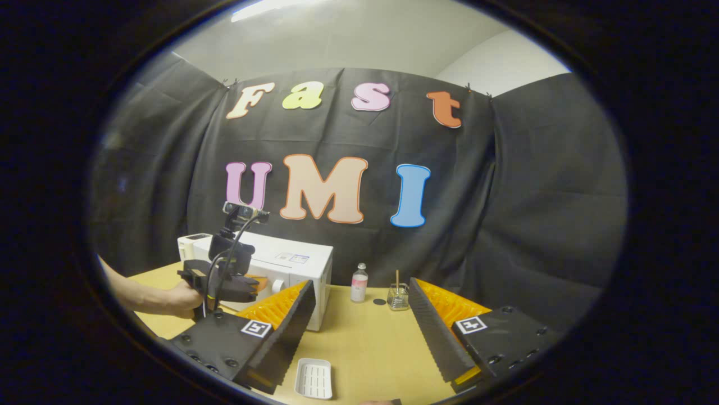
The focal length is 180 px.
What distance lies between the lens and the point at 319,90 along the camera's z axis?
0.721m

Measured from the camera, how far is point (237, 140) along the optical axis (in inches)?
28.15

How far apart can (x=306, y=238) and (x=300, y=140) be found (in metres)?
0.489

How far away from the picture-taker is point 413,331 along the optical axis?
1.478 ft

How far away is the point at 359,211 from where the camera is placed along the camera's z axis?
2.461ft

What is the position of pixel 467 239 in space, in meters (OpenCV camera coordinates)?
(0.528, 0.181, 0.754)

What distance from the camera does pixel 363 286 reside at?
0.638 meters

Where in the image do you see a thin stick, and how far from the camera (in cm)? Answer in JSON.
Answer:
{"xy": [397, 280], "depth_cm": 66.0}

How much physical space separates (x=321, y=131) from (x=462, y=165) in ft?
2.180

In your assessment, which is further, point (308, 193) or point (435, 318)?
point (308, 193)

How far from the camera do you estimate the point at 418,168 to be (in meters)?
0.743

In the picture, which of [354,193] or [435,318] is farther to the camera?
[354,193]

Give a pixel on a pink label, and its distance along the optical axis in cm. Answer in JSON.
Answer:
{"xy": [359, 284], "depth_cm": 63.2}

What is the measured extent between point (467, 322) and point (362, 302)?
0.696 meters

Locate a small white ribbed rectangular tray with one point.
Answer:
[313,378]

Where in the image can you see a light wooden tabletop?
(365,343)

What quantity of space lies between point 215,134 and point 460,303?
4.009 ft

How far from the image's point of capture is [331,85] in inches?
28.06

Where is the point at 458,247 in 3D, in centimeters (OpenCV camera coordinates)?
(48.3, 22.8, 76.8)

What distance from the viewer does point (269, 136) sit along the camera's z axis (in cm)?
72.4
